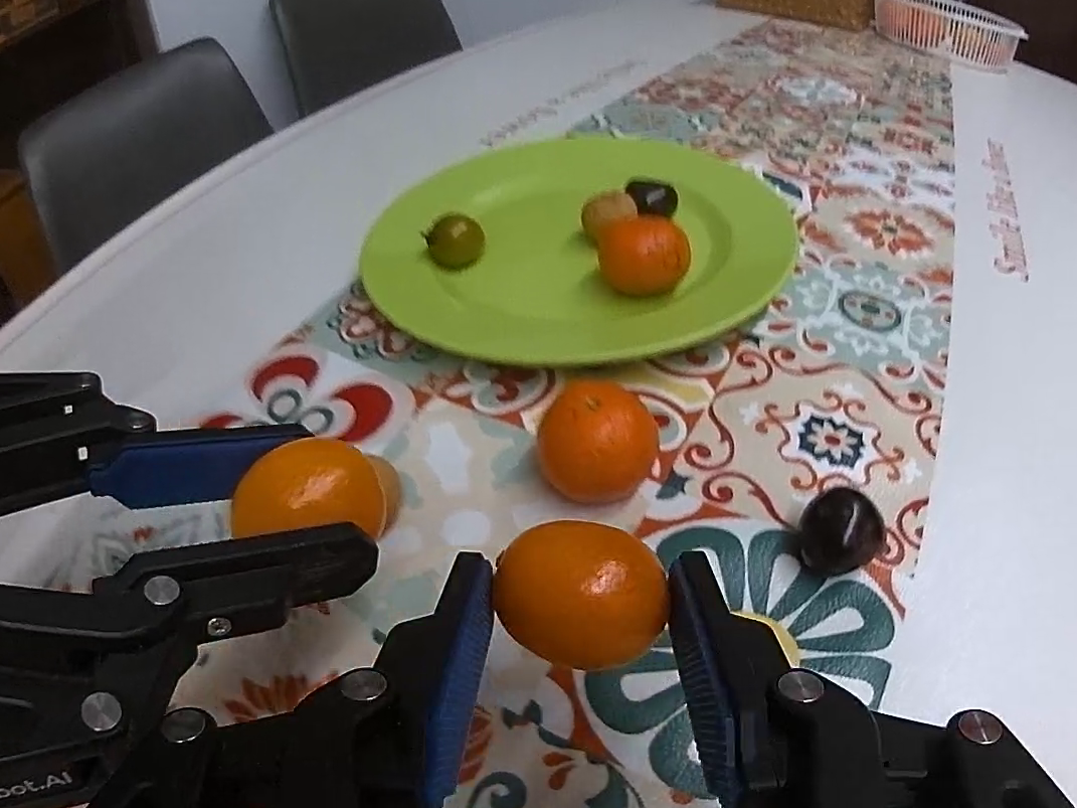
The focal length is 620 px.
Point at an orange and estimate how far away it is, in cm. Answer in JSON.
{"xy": [579, 591], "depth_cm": 10.9}
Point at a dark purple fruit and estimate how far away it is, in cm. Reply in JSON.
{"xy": [842, 527], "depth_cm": 17.0}
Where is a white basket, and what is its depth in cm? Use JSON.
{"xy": [931, 23], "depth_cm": 68.3}
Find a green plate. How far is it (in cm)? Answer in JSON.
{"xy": [534, 301], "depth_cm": 28.3}
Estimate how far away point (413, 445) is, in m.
0.230
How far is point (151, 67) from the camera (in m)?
0.649
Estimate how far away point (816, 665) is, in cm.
16.1
